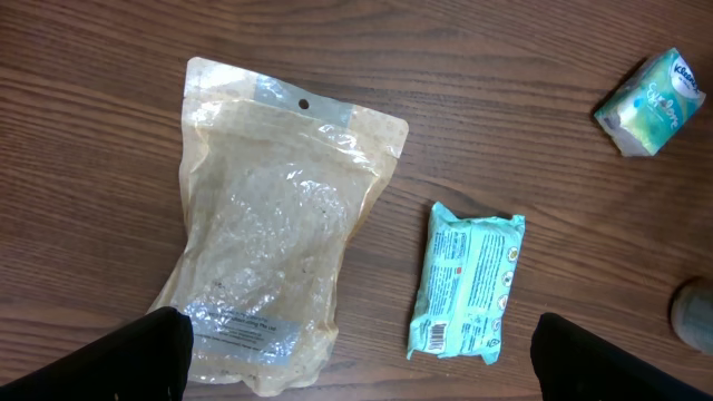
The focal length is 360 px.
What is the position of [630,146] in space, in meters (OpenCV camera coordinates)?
(0.229, -0.046, 0.300)

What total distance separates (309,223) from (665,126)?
293mm

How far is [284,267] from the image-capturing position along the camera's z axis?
9.89 inches

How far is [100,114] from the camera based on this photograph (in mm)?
260

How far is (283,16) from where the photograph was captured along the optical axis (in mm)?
271

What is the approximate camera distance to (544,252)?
12.36 inches

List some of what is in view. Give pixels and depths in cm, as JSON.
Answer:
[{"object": "tissue pack", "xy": [651, 100], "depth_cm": 28.4}, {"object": "teal wipes pack", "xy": [464, 283], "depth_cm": 28.1}]

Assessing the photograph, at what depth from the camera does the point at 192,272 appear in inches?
9.47

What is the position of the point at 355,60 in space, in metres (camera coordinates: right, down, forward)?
(-0.001, -0.109, 0.280)

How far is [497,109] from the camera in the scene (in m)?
0.298

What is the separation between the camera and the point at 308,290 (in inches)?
10.02

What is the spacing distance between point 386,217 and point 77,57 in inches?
9.99

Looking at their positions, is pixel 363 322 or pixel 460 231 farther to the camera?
pixel 363 322

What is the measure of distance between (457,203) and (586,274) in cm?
13.9

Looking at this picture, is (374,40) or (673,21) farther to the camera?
(673,21)

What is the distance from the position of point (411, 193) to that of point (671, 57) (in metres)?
0.232

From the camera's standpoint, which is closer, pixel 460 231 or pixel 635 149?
pixel 460 231

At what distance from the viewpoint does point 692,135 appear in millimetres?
323
